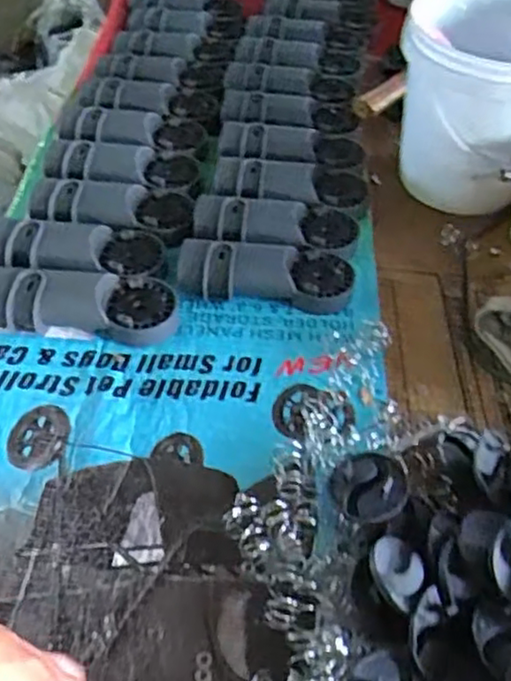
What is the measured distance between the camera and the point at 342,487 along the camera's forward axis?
0.47 metres

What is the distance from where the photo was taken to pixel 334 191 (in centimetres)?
70.8

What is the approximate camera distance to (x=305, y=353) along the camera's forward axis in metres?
0.59

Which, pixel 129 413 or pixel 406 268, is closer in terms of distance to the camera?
pixel 129 413

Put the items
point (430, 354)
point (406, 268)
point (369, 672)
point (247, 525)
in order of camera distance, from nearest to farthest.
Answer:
1. point (369, 672)
2. point (247, 525)
3. point (430, 354)
4. point (406, 268)

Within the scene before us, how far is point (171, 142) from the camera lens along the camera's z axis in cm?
76.8

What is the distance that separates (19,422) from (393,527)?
1.010 ft

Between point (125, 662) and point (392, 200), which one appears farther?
point (392, 200)

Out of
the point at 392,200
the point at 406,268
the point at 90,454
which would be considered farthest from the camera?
the point at 392,200

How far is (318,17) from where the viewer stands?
3.136 ft

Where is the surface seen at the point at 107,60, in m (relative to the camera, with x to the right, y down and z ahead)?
(-0.183, -0.347, 0.854)

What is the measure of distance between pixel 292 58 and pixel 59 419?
576mm

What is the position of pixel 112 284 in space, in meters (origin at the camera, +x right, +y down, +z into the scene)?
(-0.129, -0.050, 0.613)

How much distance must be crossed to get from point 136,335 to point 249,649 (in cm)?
28.3

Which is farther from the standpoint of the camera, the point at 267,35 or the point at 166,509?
the point at 267,35

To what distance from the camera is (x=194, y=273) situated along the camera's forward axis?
0.63 meters

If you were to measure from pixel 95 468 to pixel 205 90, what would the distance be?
53.3cm

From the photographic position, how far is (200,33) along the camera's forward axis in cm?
93.1

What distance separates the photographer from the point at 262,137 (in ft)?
2.46

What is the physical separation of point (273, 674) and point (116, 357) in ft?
0.98

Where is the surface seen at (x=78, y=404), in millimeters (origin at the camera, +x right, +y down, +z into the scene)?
(-148, 54, 561)

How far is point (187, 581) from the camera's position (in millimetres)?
461

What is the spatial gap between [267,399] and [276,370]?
1.33 inches
